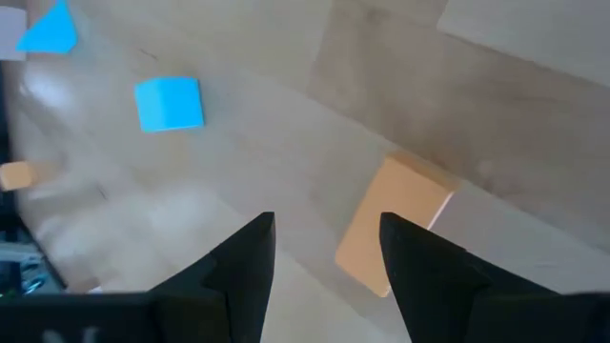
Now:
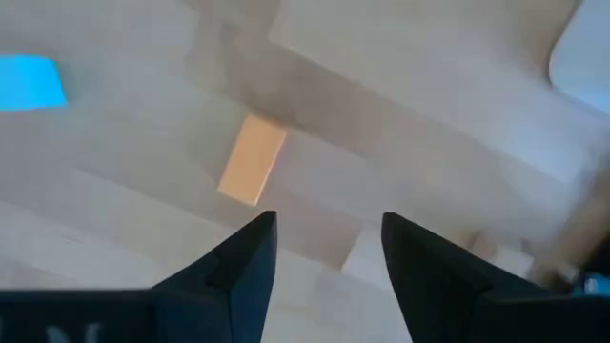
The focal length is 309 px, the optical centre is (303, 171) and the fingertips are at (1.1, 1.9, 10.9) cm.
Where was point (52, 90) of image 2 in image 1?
[190, 112]
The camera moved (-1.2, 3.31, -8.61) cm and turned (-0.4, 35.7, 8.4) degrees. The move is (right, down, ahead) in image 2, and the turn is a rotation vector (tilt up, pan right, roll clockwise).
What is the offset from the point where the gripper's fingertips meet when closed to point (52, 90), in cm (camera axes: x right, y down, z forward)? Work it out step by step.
In image 1: (190, 112)
Lens distortion: small
Corrected for the turn = (190, 112) rotated by (0.4, -35.7, -8.4) degrees = (-169, 118)
Parallax in x = -169 - 52 = -221 px
Pixels from centre = -169 - 303 = -472 px
Depth = (focal length * move right - pixels from centre * move ahead) / parallax = (309 * (-1.2) - (-472) * (-8.61)) / (-221) = (-370.8 - 4063.92) / (-221) = -4434.72 / (-221) = 20.1 cm
Right of the camera: about -16.6 cm
Down from the camera: about -5.3 cm
Offset = (right, down, depth) - fingertips = (-16.6, -5.3, 20.1) - (1.1, 1.9, 10.9) = (-17.7, -7.2, 9.2) cm
If I closed now, would that point be between the fingertips? no
